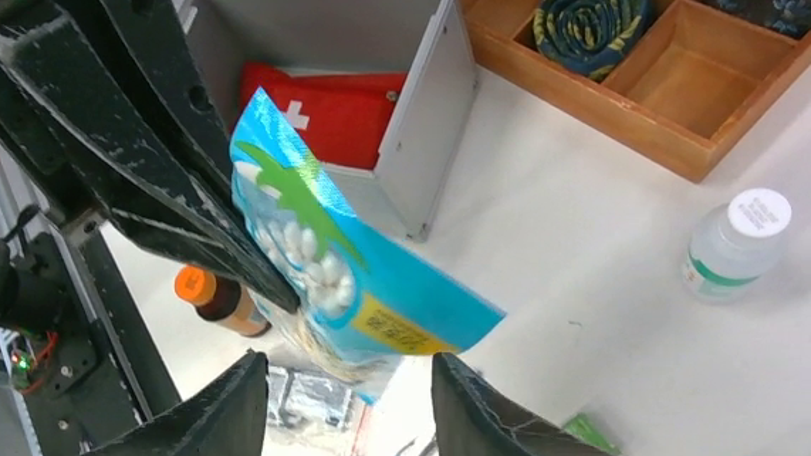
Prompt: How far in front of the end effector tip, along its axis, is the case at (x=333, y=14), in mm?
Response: 394 millimeters.

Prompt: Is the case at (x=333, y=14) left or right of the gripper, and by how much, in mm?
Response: Left: 16 millimeters.

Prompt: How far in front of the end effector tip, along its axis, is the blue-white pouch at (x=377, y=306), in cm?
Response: 1.6 centimeters.

